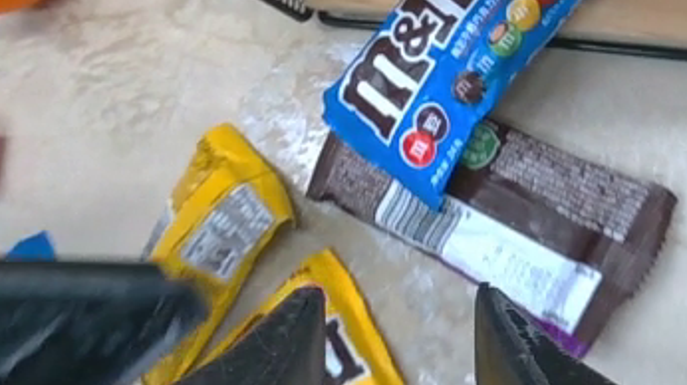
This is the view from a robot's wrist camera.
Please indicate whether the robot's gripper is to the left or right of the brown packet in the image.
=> left
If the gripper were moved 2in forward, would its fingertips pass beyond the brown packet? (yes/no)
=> no
